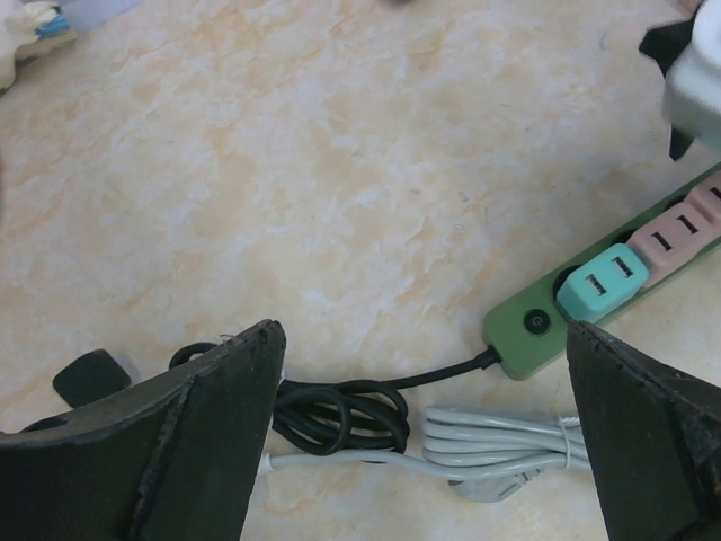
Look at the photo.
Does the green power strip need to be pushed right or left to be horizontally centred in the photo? Left
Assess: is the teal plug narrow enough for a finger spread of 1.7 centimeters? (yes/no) No
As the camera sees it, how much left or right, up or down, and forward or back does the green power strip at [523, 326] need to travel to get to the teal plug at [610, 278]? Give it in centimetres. Right: 3.7 centimeters, up: 3.0 centimeters, back: 4.5 centimeters
